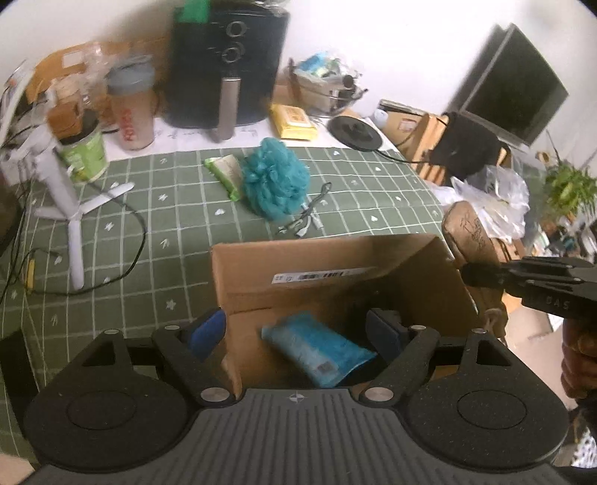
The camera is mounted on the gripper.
Prompt: Is the camera closer to the open cardboard box at (336, 257) than to the black air fryer at (228, 63)? Write 1 for yes and 0 for no.
Response: 1

Prompt: camera to the green packet at (224, 172) distance pls
Reply in plain English.
Response: The distance between the lens and the green packet at (224, 172) is 0.47 meters.

Prompt: Depth order question: does the spot at pixel (286, 275) come after the green checked tablecloth at (168, 209) going away from the camera? Write 1 for yes and 0 for no.
Response: 0

Prompt: Under 0.1 meters from the camera, the spot at pixel (112, 322)? Write 1 for yes and 0 for no.
Response: 0

Prompt: How far would I have to move to get from the green checked tablecloth at (168, 209) to the open cardboard box at (336, 257) in a straight line? Reply in plain English.
Response: distance from the green checked tablecloth at (168, 209) to the open cardboard box at (336, 257) is roughly 0.30 meters

Prompt: nearer the camera? the spot at pixel (468, 359) or the spot at pixel (420, 208)
Reply in plain English.
Response: Depth-wise, of the spot at pixel (468, 359) and the spot at pixel (420, 208), the nearer is the spot at pixel (468, 359).

Prompt: Is the spot at pixel (365, 228) located more distant from the camera compared to the spot at pixel (183, 204)? Write 1 for yes and 0 for no.
Response: 1

